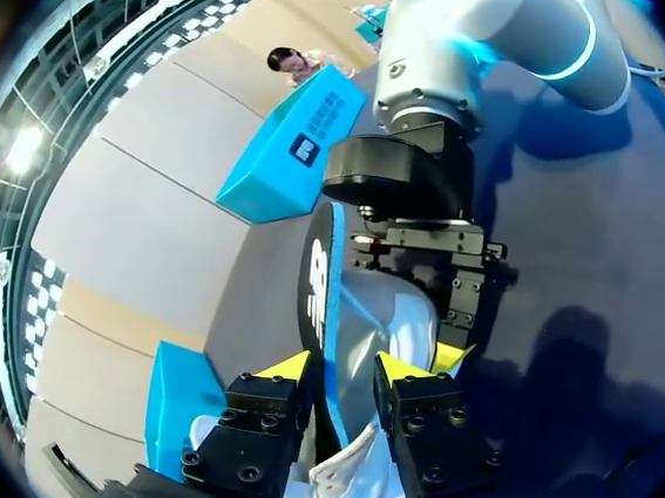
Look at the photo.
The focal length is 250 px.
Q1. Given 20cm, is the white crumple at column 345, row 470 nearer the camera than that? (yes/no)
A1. Yes

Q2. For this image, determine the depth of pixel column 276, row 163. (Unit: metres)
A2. 0.415m

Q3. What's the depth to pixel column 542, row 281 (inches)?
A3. 5.6in

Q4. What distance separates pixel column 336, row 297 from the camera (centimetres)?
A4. 9.9cm

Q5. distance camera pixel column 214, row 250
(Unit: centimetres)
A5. 147.0cm

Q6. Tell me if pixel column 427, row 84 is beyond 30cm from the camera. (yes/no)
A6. No

